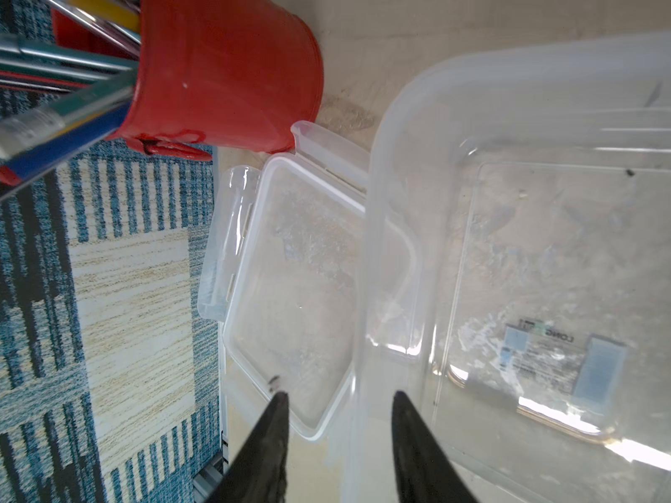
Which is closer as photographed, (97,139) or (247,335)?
(97,139)

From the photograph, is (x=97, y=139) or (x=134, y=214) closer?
(x=97, y=139)

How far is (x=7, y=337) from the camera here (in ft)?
0.794

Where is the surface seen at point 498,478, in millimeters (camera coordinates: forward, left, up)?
(172, -99, -129)

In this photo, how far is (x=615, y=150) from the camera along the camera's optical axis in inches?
4.37

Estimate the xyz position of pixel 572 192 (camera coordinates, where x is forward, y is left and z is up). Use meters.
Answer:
(0.122, -0.105, 0.025)

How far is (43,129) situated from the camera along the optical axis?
0.333 ft

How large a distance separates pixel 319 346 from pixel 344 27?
0.208 metres

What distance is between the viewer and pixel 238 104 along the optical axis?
156 millimetres

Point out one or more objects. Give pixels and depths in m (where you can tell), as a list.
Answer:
- sticker (562, 365): 0.139 m
- large lidless lunch box (562, 109)

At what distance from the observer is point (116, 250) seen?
0.963 ft

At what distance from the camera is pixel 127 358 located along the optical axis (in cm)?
32.0

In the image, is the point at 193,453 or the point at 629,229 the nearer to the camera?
the point at 629,229

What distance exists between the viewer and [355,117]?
16.9 cm

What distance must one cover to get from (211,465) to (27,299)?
33.2 centimetres

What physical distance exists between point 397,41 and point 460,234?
0.102m

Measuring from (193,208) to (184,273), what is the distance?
77 mm

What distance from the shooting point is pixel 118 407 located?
321 millimetres
